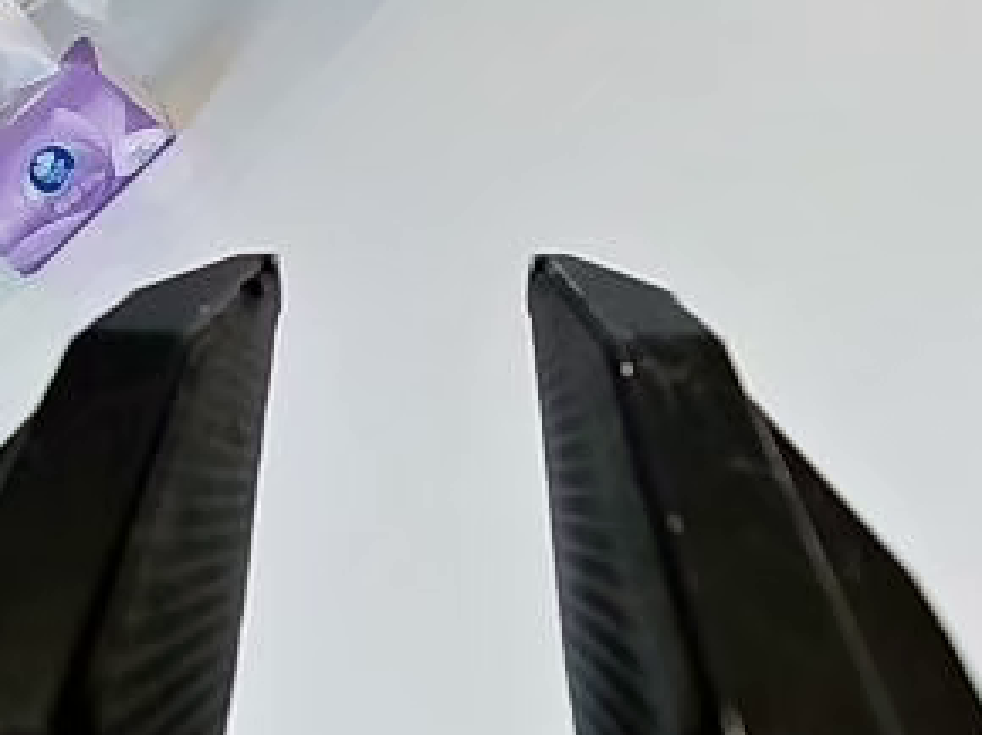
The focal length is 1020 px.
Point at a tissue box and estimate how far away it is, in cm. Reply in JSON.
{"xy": [55, 164], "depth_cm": 55.9}
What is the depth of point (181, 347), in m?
0.073
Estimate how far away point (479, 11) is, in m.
0.456
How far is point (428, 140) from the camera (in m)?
0.409
